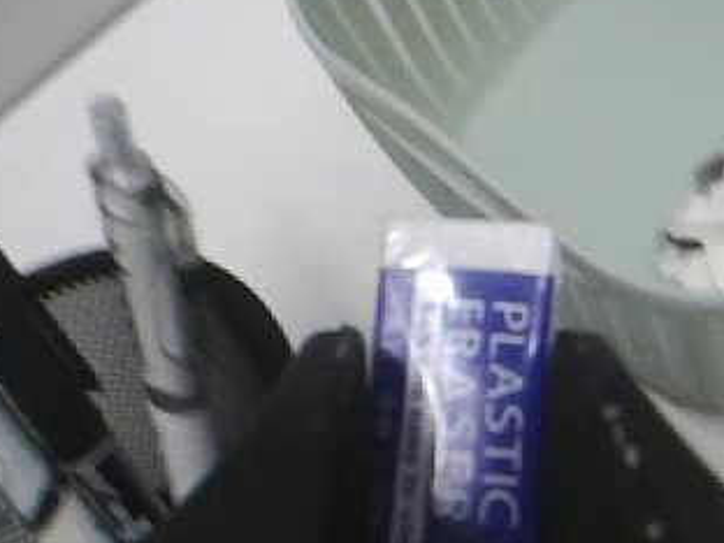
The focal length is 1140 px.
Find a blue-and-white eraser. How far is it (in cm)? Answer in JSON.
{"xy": [462, 337], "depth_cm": 10.2}
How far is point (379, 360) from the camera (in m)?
0.10
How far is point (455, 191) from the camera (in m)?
0.24
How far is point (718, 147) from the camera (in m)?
0.31
